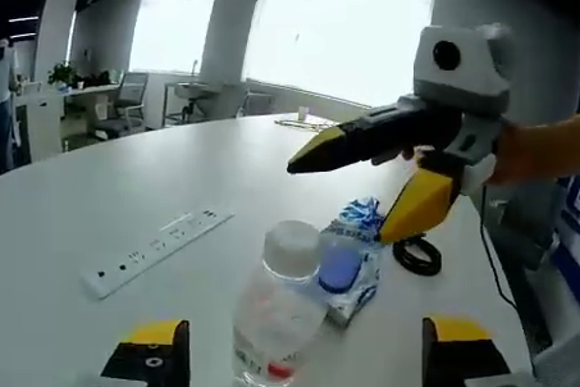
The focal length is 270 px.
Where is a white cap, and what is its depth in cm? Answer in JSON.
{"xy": [291, 241], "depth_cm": 13.6}
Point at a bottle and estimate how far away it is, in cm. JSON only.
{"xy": [277, 321], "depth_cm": 14.7}
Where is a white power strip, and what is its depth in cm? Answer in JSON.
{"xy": [109, 276], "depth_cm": 27.3}
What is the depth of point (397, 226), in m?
0.122
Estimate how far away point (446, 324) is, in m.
0.093
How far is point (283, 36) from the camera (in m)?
2.386
